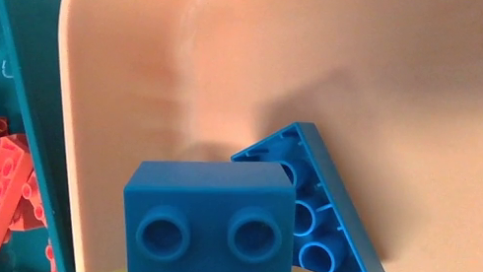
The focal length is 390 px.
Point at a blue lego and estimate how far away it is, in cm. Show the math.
Position in the image: (209, 226)
Opposite edges: (128, 267), (291, 267)
Span in pixels = 291 - 128 = 163 px
Real span ≈ 3.0 cm
Distance = focal length · real span / span in pixels = 390 · 3.0 / 163 = 7.2 cm
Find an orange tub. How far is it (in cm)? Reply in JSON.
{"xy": [225, 21], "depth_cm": 18.0}
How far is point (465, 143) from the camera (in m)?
0.130
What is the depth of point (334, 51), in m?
0.154
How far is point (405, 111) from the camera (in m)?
0.140
